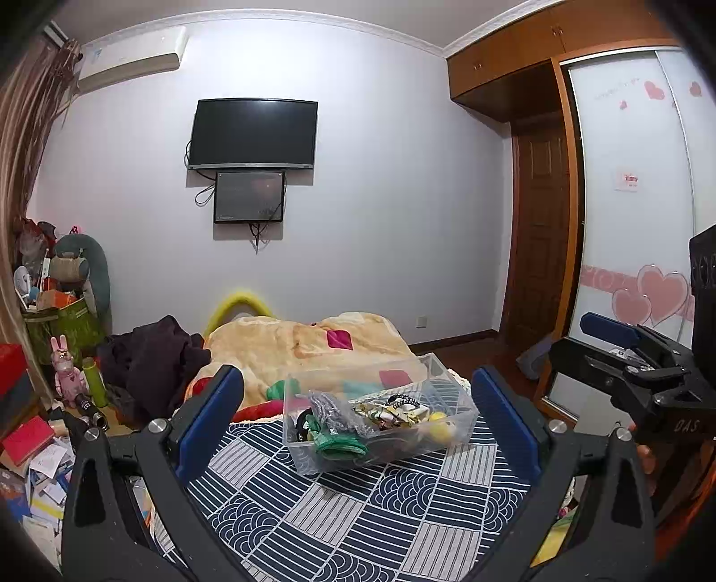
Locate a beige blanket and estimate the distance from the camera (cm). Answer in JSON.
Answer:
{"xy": [304, 345], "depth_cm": 84.6}

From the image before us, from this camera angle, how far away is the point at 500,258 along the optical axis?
2.250 metres

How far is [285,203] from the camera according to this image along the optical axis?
150.9cm

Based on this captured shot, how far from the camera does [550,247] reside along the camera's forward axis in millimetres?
1762

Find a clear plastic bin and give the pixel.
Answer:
(457, 403)

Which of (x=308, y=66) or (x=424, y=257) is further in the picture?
(x=424, y=257)

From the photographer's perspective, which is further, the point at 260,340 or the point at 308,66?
the point at 308,66

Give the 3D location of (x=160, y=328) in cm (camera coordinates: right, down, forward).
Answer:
(-62.9, 12.1, 70.2)

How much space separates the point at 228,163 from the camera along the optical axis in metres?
1.269

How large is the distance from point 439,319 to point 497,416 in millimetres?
2121

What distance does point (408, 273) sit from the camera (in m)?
1.921

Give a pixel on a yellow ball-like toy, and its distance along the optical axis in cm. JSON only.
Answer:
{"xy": [441, 425], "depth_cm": 31.5}

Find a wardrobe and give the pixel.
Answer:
(636, 202)

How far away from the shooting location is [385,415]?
318mm

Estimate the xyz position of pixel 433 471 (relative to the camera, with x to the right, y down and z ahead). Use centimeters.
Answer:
(10.0, 24.3, 30.1)

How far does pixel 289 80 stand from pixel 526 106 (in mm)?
1783

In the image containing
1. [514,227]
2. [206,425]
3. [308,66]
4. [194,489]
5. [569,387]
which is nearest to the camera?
[206,425]

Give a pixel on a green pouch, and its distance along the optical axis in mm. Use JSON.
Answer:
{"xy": [340, 446], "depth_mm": 262}

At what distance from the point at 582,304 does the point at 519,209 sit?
4.159 ft

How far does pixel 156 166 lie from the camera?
1.156 meters

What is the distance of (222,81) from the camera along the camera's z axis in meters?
1.162

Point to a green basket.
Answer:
[67, 323]

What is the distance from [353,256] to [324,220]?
29.7cm
